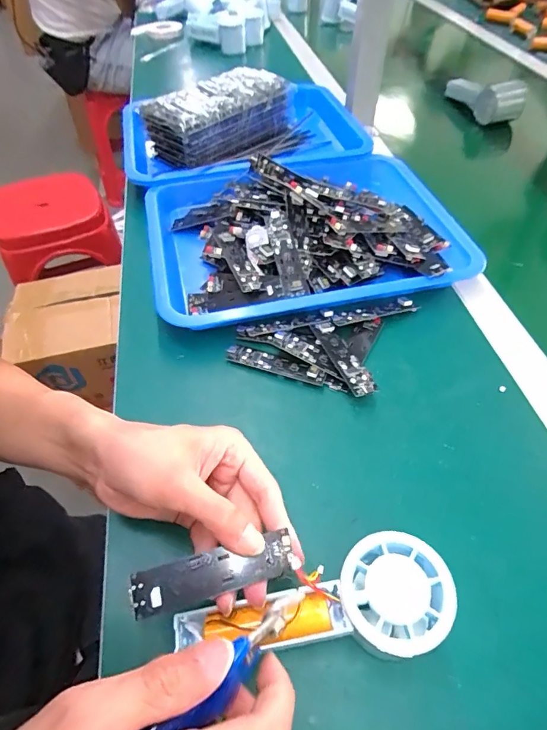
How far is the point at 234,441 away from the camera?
0.897 feet

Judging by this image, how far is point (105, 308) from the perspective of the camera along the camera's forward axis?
2.423ft

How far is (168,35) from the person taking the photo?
3.513 feet

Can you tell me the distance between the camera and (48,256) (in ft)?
3.680

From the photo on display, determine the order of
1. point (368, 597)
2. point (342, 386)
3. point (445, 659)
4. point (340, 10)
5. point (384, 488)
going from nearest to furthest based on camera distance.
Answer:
point (368, 597) < point (445, 659) < point (384, 488) < point (342, 386) < point (340, 10)

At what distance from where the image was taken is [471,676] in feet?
0.828

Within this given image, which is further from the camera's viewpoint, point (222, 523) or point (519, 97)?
point (519, 97)

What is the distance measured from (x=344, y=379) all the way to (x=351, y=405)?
2.3 centimetres

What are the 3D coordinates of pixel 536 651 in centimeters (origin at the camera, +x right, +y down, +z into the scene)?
(16.0, 17.4, 26.2)

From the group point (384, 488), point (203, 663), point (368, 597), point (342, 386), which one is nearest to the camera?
point (203, 663)

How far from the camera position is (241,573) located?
0.791 feet

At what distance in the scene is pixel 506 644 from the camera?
10.43 inches

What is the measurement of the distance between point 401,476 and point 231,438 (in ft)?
0.467

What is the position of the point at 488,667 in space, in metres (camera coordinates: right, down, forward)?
(0.128, 0.180, 0.256)

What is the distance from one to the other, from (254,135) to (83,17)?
1374 millimetres

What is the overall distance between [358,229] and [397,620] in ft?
1.201

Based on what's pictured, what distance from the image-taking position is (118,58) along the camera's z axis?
157.6cm

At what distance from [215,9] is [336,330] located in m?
1.104

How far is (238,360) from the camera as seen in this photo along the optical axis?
394 millimetres

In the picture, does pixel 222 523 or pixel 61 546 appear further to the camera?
pixel 61 546

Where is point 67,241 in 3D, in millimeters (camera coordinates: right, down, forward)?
(-541, -325, 1130)

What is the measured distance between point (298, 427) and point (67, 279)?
634 millimetres

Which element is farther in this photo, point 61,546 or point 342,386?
point 61,546
